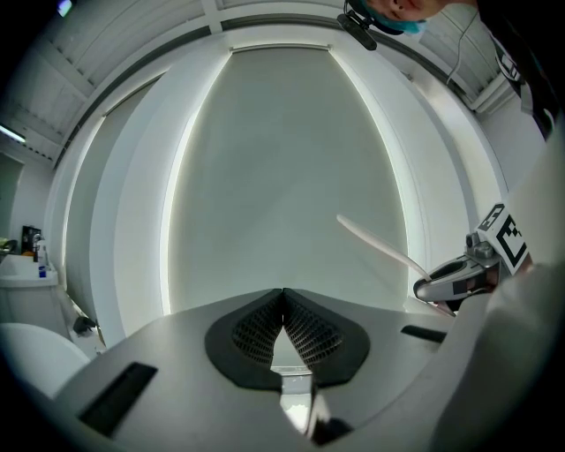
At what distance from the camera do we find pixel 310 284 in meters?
0.340

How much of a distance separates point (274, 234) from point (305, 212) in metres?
0.107

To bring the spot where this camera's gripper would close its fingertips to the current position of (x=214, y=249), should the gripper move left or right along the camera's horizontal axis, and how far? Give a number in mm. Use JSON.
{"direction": "left", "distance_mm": 207}

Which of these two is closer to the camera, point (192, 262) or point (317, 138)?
point (192, 262)

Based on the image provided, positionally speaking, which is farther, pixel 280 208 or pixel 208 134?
pixel 208 134

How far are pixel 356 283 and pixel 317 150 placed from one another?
0.435m

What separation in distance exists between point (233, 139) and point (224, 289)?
19.80 inches

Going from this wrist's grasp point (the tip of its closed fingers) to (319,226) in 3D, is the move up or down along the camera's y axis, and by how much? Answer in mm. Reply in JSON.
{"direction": "up", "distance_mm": 49}

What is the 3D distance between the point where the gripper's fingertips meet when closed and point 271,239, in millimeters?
255

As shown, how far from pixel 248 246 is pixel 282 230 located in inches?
4.05

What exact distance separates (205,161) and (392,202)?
26.13 inches

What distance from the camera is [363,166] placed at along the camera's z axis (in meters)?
0.395

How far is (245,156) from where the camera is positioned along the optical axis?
0.404m

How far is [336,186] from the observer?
0.383 m

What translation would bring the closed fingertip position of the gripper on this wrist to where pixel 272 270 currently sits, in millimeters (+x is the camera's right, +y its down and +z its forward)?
(-38, 70, 238)

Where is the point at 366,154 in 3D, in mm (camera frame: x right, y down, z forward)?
(303, -259, 404)

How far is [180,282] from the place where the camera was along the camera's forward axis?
1.134 feet

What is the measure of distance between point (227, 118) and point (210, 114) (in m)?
0.112

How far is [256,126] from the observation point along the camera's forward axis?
0.427 meters

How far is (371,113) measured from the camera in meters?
0.445

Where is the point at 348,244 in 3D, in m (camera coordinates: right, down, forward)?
(0.185, 0.055, 0.356)

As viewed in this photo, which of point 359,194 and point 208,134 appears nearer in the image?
point 359,194

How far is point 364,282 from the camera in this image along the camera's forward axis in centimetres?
33.7

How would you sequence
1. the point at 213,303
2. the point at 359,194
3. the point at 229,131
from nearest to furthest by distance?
the point at 213,303
the point at 359,194
the point at 229,131

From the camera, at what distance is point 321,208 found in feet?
1.222

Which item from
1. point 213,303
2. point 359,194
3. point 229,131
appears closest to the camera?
point 213,303

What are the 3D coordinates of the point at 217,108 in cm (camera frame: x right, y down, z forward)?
(-30.1, -53.7, 45.6)
